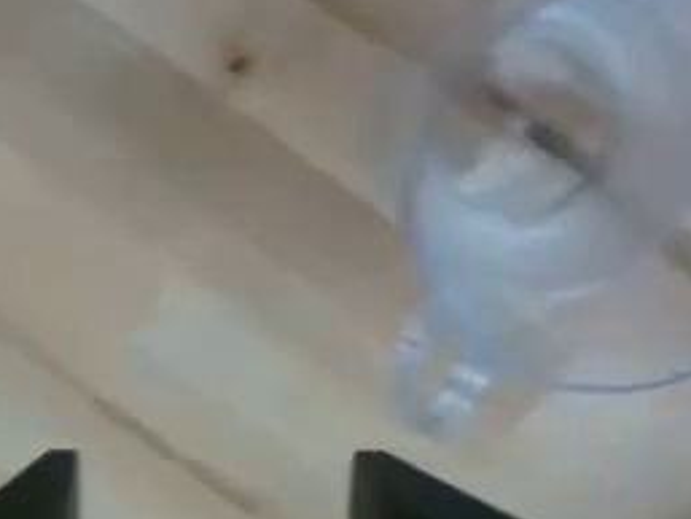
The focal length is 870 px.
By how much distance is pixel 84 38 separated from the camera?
0.224 meters

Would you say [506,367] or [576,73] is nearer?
[576,73]

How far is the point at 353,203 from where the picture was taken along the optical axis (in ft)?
0.795

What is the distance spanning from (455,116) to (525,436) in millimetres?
95

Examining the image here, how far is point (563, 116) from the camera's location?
24.0 cm

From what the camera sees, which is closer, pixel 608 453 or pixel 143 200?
pixel 143 200

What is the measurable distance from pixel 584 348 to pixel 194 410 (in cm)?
11.1

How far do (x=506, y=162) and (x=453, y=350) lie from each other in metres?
0.054

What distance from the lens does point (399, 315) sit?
253 millimetres

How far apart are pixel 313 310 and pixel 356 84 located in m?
0.062

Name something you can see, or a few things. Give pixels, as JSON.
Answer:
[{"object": "clear glass", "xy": [635, 178]}]

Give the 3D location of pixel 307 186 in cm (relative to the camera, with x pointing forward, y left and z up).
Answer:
(24.0, 1.1, 1.9)

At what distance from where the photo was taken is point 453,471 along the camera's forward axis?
0.268 metres

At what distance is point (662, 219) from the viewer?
0.250 metres

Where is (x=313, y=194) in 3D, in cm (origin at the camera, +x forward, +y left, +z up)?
(24.1, 1.0, 1.7)

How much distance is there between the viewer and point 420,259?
24.8cm

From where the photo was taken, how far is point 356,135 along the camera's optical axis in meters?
0.237
